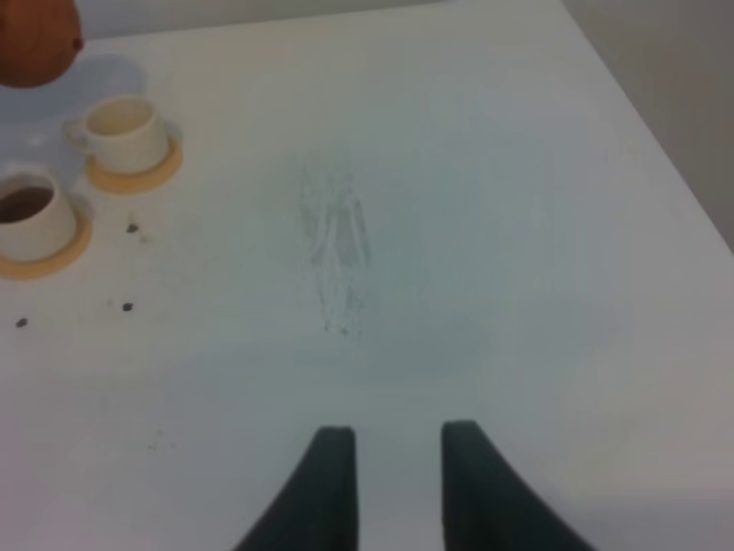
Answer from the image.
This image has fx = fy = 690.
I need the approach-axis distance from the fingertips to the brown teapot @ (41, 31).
35.4 centimeters
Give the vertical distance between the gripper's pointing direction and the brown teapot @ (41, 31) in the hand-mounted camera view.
Up 5.1 centimeters
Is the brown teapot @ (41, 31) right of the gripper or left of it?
Left
